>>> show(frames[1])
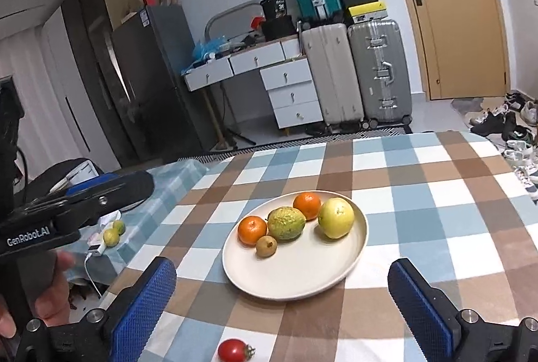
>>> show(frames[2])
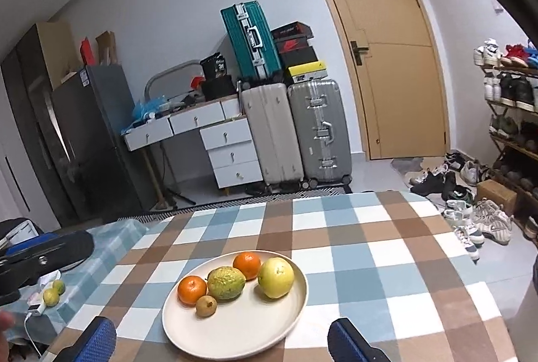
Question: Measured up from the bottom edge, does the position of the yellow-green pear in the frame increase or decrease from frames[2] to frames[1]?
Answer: Increase.

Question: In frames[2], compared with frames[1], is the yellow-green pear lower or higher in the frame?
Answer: Lower.

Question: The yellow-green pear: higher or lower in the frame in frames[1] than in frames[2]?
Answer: Higher.

